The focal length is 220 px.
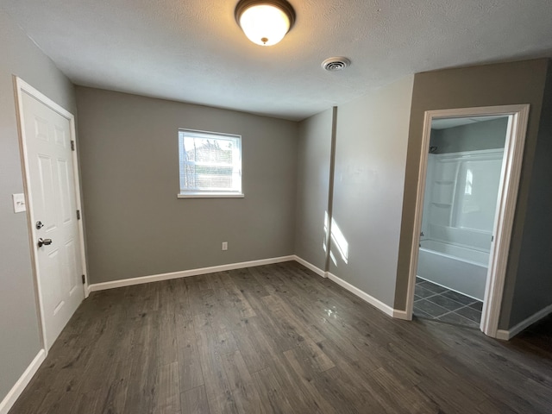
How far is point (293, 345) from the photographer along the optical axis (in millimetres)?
1910

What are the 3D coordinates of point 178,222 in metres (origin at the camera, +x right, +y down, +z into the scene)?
(-1.39, 0.21, 3.09)

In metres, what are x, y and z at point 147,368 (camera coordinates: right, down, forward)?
(-0.96, 1.20, 1.63)

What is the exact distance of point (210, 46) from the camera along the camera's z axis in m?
1.70

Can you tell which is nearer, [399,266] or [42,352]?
[42,352]

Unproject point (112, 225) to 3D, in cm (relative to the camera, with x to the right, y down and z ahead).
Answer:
(-205, 23, 274)

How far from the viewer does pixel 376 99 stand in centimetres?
245

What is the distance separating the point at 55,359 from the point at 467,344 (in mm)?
3422

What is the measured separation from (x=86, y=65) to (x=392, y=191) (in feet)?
10.5

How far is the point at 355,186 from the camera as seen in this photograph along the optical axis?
9.09 ft

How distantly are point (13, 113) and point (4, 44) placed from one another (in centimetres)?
41

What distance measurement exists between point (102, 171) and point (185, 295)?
1.81 metres

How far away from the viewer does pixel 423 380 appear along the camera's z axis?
1.58 meters

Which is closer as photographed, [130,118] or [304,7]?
[304,7]

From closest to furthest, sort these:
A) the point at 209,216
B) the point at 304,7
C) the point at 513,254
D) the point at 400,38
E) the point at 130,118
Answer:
the point at 304,7
the point at 400,38
the point at 513,254
the point at 130,118
the point at 209,216

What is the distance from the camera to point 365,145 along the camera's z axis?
103 inches

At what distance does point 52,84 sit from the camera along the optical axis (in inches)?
75.6

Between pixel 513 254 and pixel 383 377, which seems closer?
pixel 383 377

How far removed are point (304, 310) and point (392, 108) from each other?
7.79 ft

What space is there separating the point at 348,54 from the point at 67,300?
11.2ft

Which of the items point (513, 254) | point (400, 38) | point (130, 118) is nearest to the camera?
point (400, 38)

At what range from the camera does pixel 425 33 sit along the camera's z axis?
1.49 metres

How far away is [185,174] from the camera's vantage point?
3113mm
